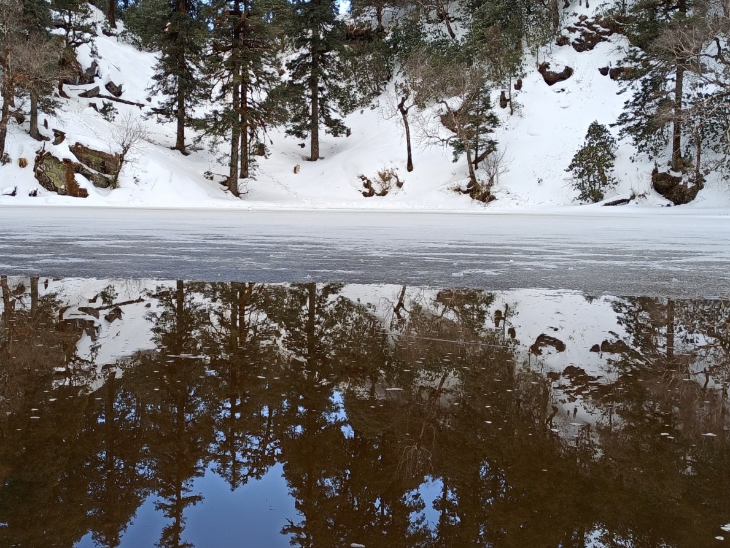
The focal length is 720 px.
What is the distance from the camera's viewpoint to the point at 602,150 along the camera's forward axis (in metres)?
31.5

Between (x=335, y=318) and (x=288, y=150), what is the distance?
3615 cm

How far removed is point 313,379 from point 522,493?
1435mm

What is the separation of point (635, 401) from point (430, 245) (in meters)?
8.74

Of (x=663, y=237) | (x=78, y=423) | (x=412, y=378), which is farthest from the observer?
(x=663, y=237)

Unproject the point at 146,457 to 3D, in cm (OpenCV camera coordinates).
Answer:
(-77, 64, 249)

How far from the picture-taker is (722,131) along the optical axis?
30042 mm

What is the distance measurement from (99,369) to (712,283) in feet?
20.4

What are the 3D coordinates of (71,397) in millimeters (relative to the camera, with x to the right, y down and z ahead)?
(-1315, 552, 3122)

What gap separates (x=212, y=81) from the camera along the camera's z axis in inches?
1431

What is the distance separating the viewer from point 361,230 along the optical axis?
16479 millimetres

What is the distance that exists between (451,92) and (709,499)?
3330cm

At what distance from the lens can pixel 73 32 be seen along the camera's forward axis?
39.0 metres

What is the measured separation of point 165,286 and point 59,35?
35480 mm

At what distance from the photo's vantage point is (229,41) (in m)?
33.7

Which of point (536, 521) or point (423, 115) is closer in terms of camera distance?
point (536, 521)

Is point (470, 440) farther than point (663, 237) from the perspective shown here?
No

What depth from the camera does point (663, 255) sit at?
10.7 meters

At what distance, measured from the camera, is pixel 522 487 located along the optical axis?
2.42m

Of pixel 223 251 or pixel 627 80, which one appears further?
pixel 627 80

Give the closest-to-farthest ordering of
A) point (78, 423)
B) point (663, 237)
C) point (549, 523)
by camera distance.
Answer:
point (549, 523), point (78, 423), point (663, 237)

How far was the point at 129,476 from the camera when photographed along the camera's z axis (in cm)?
232

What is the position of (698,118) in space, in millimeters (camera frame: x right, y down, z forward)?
(12905, -6123, 29838)
